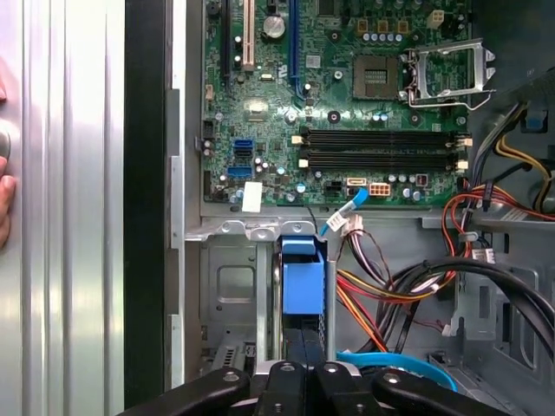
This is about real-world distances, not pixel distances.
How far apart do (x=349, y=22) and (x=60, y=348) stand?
0.417 meters

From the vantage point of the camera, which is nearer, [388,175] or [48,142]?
[388,175]

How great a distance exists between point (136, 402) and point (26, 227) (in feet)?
0.850

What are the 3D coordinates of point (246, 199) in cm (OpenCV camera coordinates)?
(-2.3, -0.9, 25.6)

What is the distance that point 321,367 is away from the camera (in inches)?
4.55

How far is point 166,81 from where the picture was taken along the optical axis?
0.527ft

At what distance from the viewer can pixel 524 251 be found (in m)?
0.245

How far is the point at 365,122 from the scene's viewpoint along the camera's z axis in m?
0.316

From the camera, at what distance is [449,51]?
0.303 m

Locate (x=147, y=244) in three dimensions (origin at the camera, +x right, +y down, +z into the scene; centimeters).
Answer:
(-6.0, 1.5, 15.9)

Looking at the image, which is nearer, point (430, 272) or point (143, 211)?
point (143, 211)

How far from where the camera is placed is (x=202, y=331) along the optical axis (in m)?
0.328

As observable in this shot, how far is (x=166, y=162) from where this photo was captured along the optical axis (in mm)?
160

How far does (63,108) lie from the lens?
32.9 cm

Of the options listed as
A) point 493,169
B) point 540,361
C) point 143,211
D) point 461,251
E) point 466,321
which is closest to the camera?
point 143,211

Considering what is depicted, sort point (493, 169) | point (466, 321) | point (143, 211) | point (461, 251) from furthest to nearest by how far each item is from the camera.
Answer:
1. point (493, 169)
2. point (461, 251)
3. point (466, 321)
4. point (143, 211)

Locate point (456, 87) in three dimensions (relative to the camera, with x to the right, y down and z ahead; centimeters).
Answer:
(16.6, -11.6, 31.4)

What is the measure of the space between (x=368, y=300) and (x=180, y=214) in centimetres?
22.1

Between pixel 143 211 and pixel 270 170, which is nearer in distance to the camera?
pixel 143 211

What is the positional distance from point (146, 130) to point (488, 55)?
29.1cm

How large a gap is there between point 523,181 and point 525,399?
0.636ft

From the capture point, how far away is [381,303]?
0.281 meters

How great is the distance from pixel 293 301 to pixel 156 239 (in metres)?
0.074
